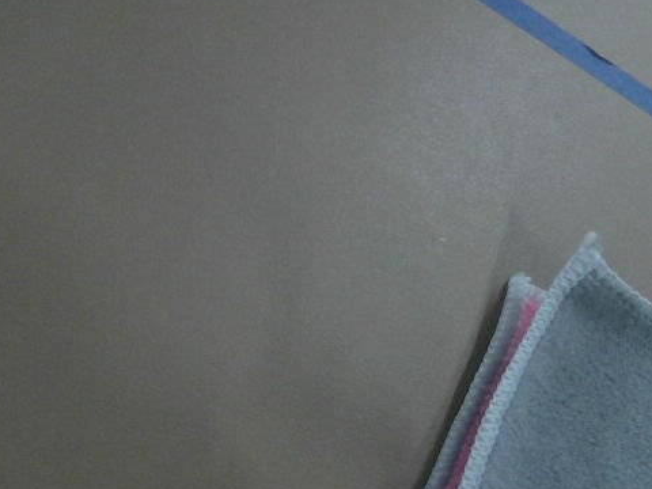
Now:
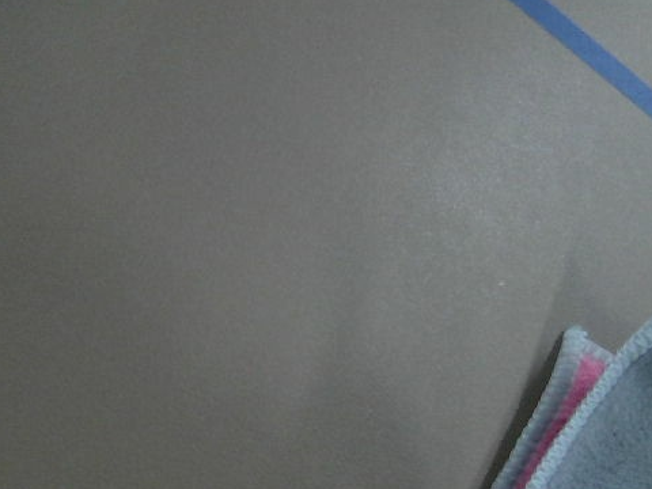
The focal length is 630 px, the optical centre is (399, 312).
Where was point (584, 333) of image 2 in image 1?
[528, 278]
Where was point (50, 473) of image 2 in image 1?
[24, 453]
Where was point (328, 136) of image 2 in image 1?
[258, 113]
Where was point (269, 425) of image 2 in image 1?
[229, 392]
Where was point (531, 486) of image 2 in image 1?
[487, 421]
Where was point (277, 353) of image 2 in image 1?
[230, 324]
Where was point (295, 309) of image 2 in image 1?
[243, 280]
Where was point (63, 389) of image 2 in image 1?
[26, 374]
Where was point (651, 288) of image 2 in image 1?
[591, 230]
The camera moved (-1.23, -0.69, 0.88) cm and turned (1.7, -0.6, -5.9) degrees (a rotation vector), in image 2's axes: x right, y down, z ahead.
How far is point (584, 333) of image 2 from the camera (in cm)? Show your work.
Match in image 1: (528, 278)
Lens distortion: small
Without the rotation = (528, 278) rotated by (-1.7, 0.6, 5.9) degrees = (537, 310)
Shift in x = 537 - 584 = -47 px
Pixels from centre = 537 - 399 = 138 px
Depth = (focal length · move right - pixels from centre · move ahead) / shift = (630 · (-1.23) - 138 · 0.88) / (-47) = (-774.9 - 121.44) / (-47) = -896.34 / (-47) = 19.1 cm
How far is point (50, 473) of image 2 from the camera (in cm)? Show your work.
Match in image 1: (24, 453)
Lens distortion: small
Without the rotation = (24, 453) rotated by (-1.7, 0.6, 5.9) degrees = (17, 433)
Shift in y = 433 - 473 = -40 px
Pixels from centre = 433 - 312 = 121 px
Depth = (focal length · move down - pixels from centre · move ahead) / shift = (630 · (-0.69) - 121 · 0.88) / (-40) = (-434.7 - 106.48) / (-40) = -541.18 / (-40) = 13.5 cm
